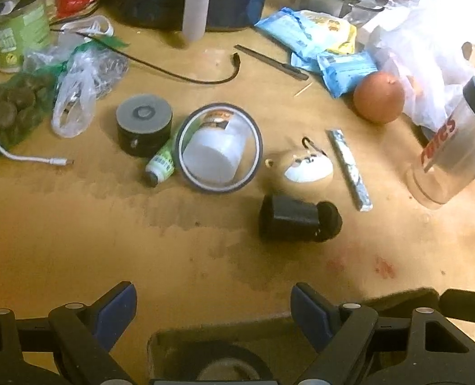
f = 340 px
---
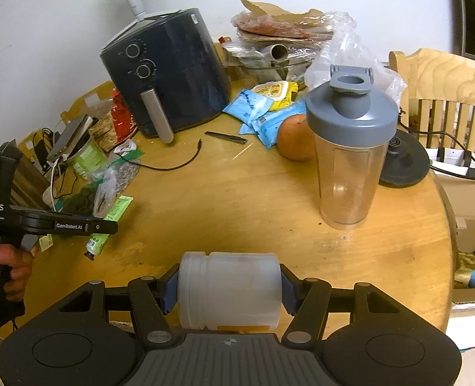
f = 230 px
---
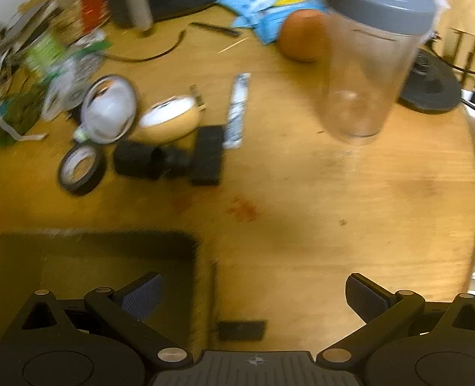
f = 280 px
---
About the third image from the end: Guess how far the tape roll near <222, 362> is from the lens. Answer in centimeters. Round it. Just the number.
23
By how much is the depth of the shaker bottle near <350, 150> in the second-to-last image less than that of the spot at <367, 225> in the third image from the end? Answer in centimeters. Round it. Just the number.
17
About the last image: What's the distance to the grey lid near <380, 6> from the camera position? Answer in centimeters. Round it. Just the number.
14
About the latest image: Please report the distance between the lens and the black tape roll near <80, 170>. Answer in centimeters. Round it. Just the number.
33
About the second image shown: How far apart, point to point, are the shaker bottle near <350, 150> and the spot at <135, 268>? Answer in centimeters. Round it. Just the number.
35
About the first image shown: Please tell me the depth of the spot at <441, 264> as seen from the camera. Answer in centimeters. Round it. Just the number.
35
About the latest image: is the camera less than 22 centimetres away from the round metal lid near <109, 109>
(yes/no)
No
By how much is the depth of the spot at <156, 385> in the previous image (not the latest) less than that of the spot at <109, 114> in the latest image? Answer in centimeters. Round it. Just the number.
27
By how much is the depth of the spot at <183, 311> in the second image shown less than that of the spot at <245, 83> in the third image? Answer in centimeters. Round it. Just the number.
23
